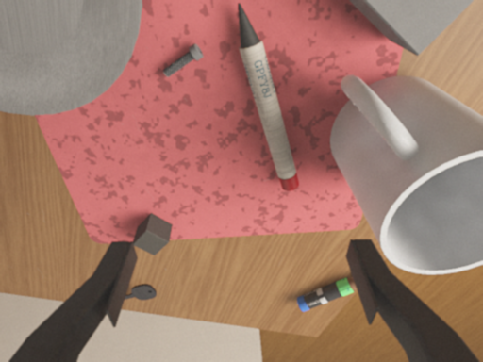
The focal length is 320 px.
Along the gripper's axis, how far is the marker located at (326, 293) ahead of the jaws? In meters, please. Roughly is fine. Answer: 0.11 m
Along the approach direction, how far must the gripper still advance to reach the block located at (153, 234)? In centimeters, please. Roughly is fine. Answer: 10 cm
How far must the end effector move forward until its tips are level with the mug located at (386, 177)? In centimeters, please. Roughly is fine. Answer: 4 cm
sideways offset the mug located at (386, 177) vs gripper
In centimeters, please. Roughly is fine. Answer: Right: 7 cm
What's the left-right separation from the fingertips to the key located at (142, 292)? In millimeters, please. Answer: Left: 104 mm
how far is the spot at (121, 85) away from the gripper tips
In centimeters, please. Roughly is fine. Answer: 15 cm
